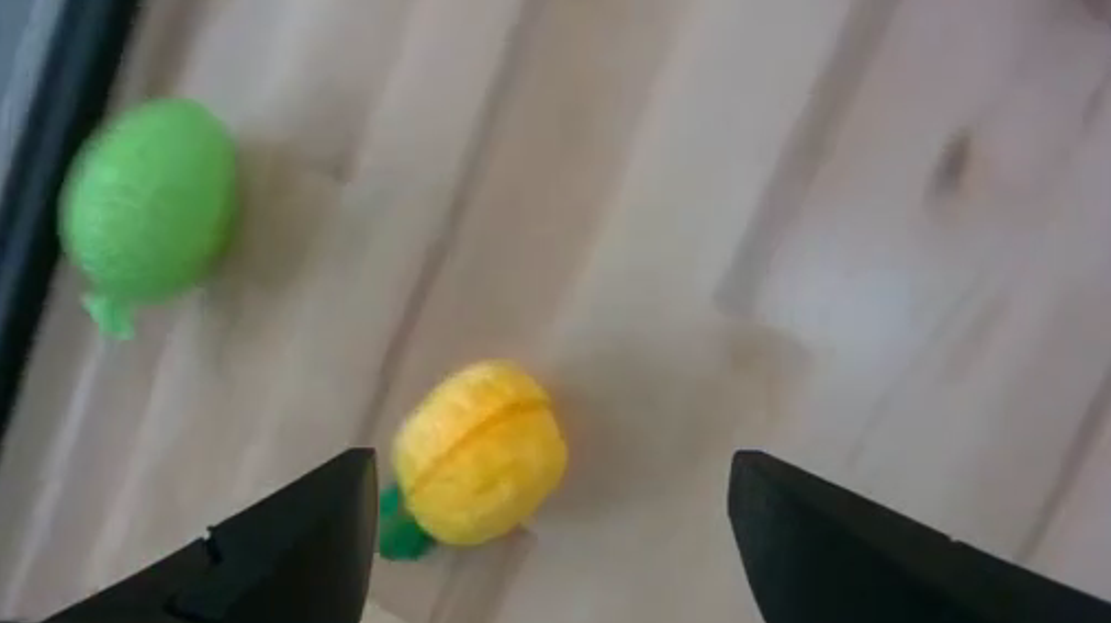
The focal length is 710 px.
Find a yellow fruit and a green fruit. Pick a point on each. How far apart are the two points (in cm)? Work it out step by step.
Yellow fruit: at (477, 455), depth: about 20.5 cm
Green fruit: at (150, 207), depth: about 21.7 cm
Offset across the image: about 12.5 cm
Depth offset = 21.7 - 20.5 = 1.2 cm
Total distance = sqrt(offset across the image^2 + depth offset^2) = sqrt(12.5^2 + 1.2^2) = 12.6 cm
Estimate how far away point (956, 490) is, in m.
0.23
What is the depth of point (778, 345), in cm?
23.1
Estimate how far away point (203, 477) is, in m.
0.27
